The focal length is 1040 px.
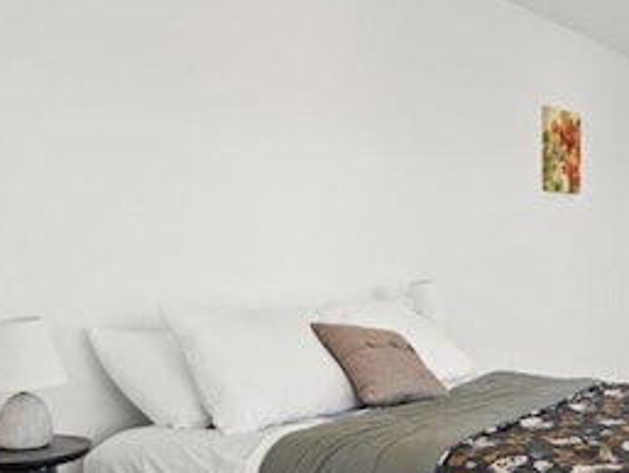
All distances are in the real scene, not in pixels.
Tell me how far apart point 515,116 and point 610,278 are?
184 cm

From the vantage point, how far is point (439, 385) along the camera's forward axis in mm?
3661

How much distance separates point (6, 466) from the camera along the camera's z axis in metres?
2.83

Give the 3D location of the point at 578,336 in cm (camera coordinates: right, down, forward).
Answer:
(172, 66, 665)

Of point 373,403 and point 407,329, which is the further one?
point 407,329

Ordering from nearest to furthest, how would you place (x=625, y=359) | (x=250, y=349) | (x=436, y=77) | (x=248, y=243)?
(x=250, y=349), (x=248, y=243), (x=436, y=77), (x=625, y=359)

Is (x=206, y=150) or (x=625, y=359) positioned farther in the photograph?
(x=625, y=359)

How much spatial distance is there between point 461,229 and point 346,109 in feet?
3.78

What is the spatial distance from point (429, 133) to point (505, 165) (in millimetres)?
847

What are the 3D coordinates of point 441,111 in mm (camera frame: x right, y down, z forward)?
(652, -638, 5303)

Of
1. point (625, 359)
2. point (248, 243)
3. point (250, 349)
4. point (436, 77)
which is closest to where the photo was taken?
point (250, 349)

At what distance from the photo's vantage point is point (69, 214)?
11.2ft

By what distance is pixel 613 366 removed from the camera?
7173 mm

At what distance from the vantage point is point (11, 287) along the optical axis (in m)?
3.23

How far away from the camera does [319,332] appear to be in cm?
365

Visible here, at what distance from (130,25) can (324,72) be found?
3.54 ft

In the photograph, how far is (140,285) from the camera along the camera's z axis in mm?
3631

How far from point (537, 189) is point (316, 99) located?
2224 mm

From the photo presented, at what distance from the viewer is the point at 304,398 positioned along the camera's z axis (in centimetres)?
336

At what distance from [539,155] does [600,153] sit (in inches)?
42.9

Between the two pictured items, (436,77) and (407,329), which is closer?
(407,329)

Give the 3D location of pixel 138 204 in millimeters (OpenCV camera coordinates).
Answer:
(-577, -106, 3628)

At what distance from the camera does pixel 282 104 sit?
14.0 ft
